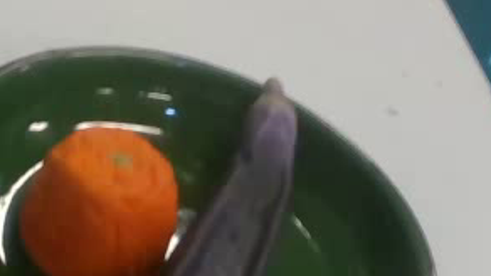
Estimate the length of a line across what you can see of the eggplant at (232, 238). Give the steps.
Real size ≈ 3.3 cm
Endpoints: (195, 219), (268, 257)
Size in pixels = √((268 - 195)² + (257 - 219)²) = 82 px
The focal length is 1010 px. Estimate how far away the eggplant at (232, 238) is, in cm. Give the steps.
Depth = focal length · real size / size in pixels = 1010 · 3.3 / 82 = 40.6 cm
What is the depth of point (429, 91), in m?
0.631
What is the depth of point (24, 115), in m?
0.461
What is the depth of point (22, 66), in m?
0.460
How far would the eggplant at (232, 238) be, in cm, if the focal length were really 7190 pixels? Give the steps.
Depth = focal length · real size / size in pixels = 7190 · 3.3 / 82 = 289.4 cm
